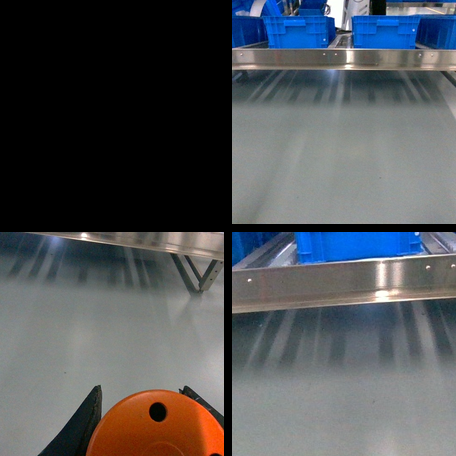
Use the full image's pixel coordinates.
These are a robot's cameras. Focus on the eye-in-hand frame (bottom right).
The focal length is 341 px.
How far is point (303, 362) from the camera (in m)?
1.16
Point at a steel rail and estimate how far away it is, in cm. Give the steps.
Pixel: (342, 277)
Opposite edges: (356, 260), (359, 303)
Span in the image = sqrt((359 - 356)^2 + (303 - 260)^2) = 43 px
True span: about 9.7 cm
Depth = focal length * true span / span in the image = 341 * 9.7 / 43 = 76.9 cm
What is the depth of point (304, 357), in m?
1.17
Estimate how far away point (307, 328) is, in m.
1.33
